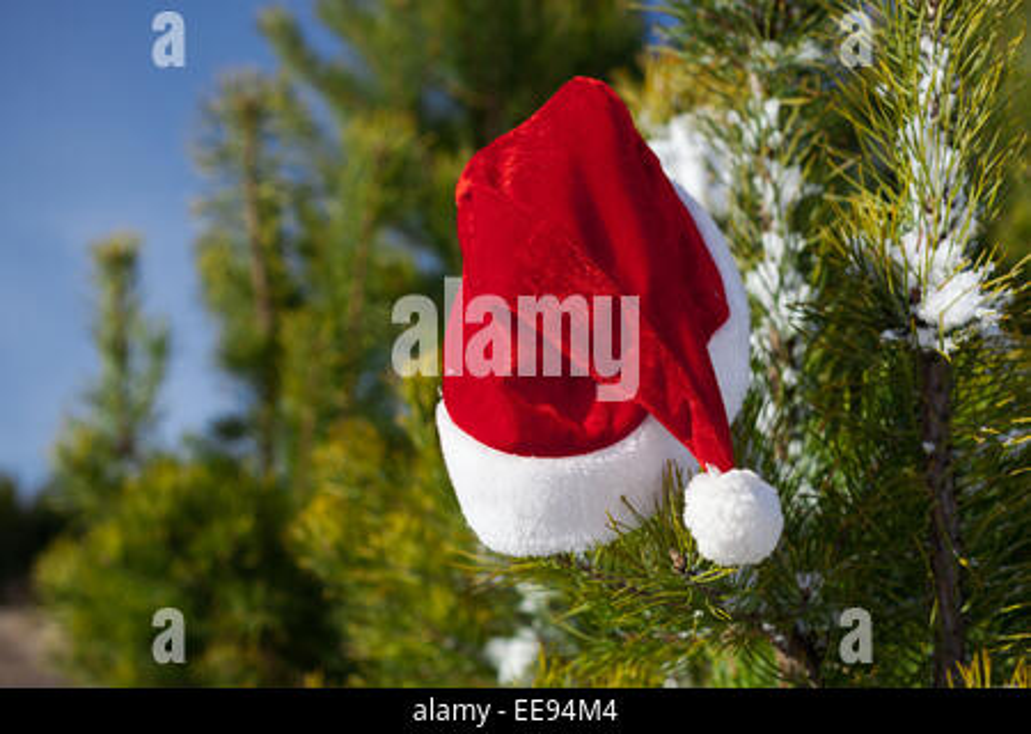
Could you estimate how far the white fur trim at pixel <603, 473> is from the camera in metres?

0.667

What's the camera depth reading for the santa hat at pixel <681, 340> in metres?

0.663

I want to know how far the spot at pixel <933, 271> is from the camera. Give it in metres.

0.698

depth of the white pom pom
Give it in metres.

0.615

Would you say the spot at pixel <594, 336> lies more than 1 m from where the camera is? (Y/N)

N

